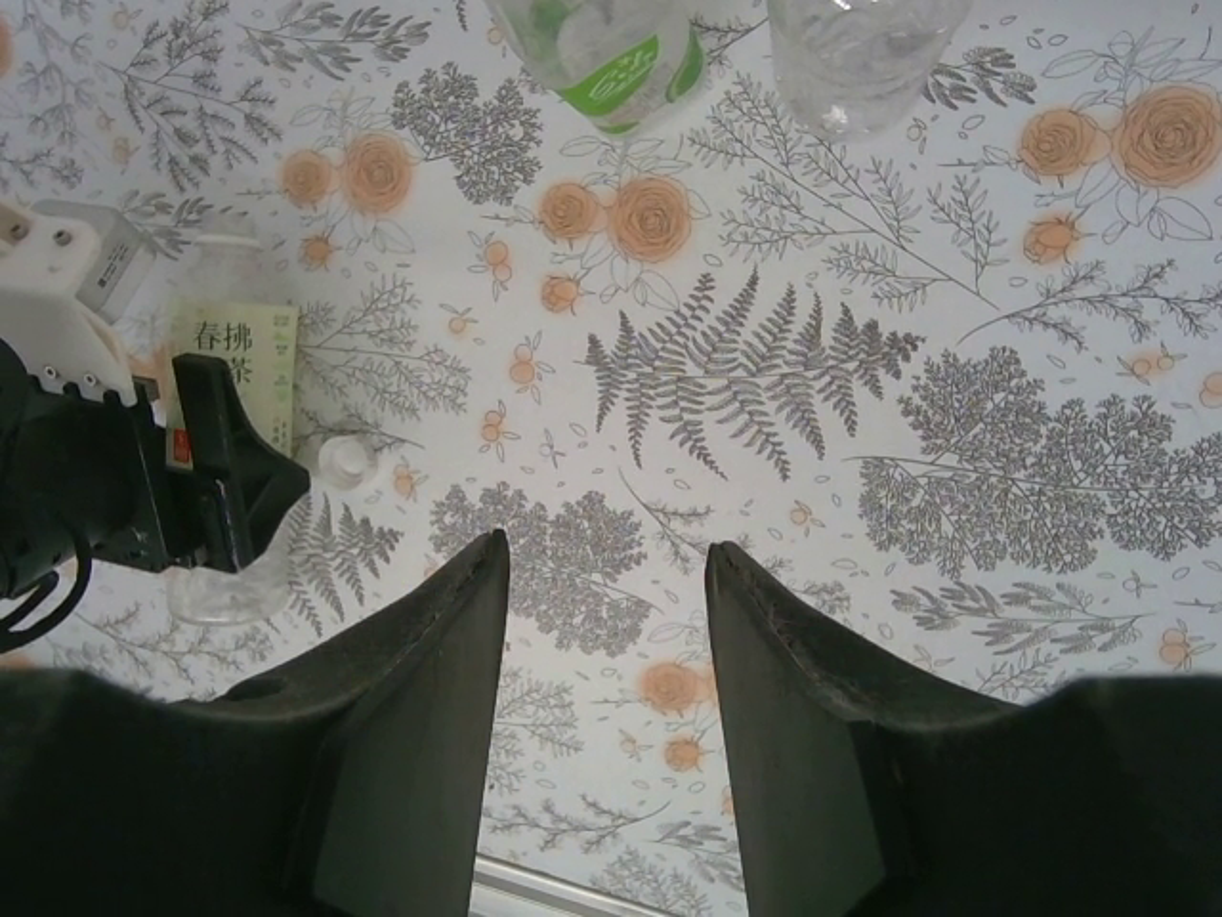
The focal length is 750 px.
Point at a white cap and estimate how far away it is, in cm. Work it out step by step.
Pixel: (342, 455)
Opposite edges: (316, 462), (375, 462)
Size in the image = 375 - 316 = 59 px
Real size ≈ 3.4 cm
Distance from the camera = focal length × real size / size in the image = 750 × 3.4 / 59 = 43.2 cm
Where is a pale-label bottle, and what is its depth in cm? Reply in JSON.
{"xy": [245, 354], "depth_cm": 37.4}
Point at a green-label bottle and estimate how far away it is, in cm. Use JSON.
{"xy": [611, 58], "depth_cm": 25.5}
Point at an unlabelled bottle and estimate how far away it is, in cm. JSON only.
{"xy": [862, 48], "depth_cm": 32.3}
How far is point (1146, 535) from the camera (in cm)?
32.9
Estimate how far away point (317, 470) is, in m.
0.428
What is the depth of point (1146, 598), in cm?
33.4
